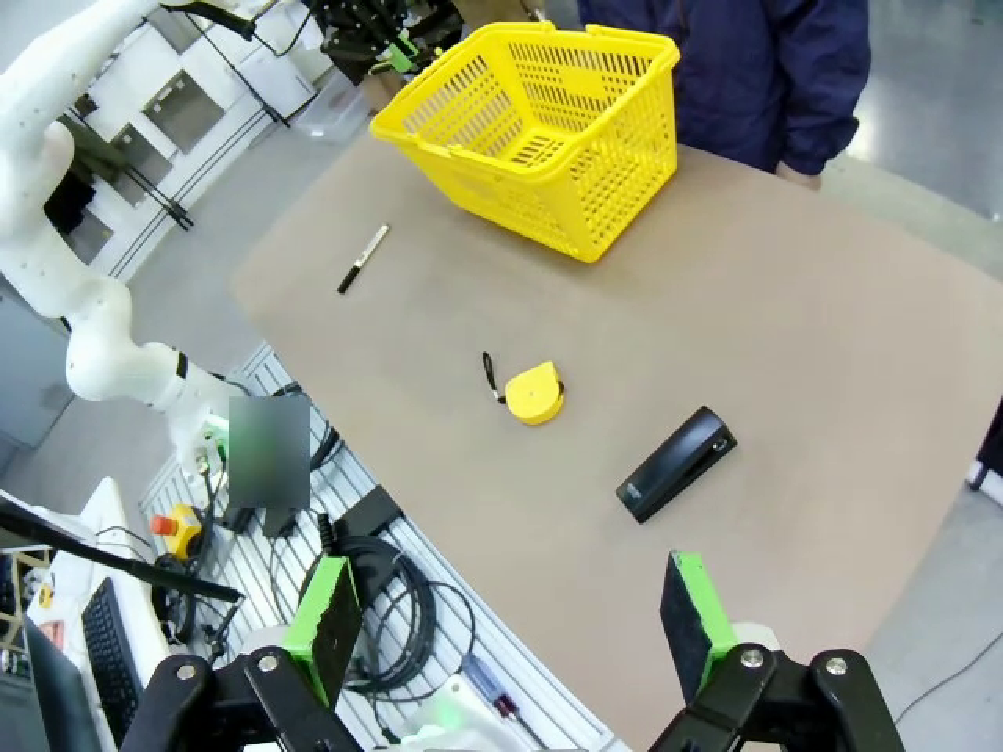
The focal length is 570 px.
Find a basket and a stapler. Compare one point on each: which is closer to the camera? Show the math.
Basket: pixel (541, 126), depth ≈ 82.5 cm
Stapler: pixel (701, 439), depth ≈ 46.7 cm
Comparison: 46.7 < 82.5
Answer: stapler
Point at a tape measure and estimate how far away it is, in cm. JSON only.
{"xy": [535, 392], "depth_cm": 59.4}
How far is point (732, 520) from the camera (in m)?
0.469
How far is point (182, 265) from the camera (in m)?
3.237
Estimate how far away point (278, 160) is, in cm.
331.7
